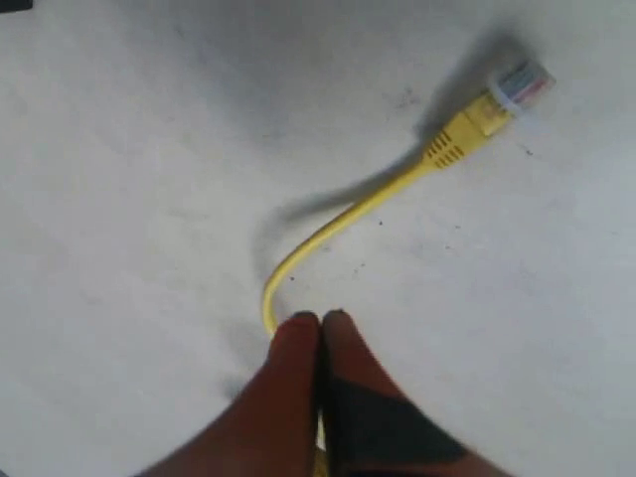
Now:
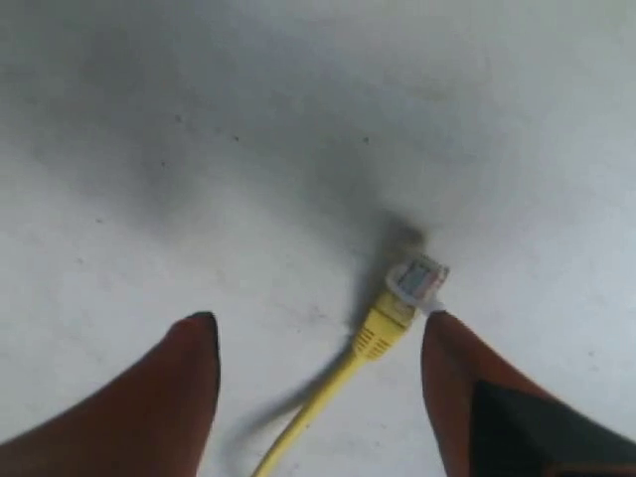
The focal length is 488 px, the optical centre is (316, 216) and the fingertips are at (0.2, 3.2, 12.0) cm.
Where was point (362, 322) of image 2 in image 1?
[443, 125]
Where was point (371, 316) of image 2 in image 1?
[455, 119]
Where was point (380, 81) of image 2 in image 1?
out of view
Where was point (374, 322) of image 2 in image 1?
[455, 126]
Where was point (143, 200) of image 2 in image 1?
out of view
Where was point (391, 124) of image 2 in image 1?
out of view
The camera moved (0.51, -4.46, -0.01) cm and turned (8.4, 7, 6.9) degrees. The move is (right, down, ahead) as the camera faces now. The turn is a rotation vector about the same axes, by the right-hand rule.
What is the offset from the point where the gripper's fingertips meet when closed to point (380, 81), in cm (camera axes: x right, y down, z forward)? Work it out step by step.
Same point in image 1: out of view, so can't triangulate
Depth by eye ≈ 12.6 cm
Right of the camera = (x − centre x) × depth / focal length = (380 − 316) × 12.6 / 488 = 1.7 cm
Down from the camera = (y − centre y) × depth / focal length = (81 − 216) × 12.6 / 488 = -3.5 cm
Offset = (right, down, depth) − fingertips = (1.7, -3.5, 12.6) − (0.2, 3.2, 12.0) = (1.5, -6.7, 0.6) cm
Would the fingertips close on that exact spot? no
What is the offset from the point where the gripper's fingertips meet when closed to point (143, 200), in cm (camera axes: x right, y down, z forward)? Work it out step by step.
Same point in image 1: out of view, so can't triangulate
Depth by eye ≈ 15.5 cm
Right of the camera = (x − centre x) × depth / focal length = (143 − 316) × 15.5 / 488 = -5.5 cm
Down from the camera = (y − centre y) × depth / focal length = (200 − 216) × 15.5 / 488 = -0.5 cm
Offset = (right, down, depth) − fingertips = (-5.5, -0.5, 15.5) − (0.2, 3.2, 12.0) = (-5.7, -3.7, 3.5) cm
Would the fingertips close on that exact spot? no
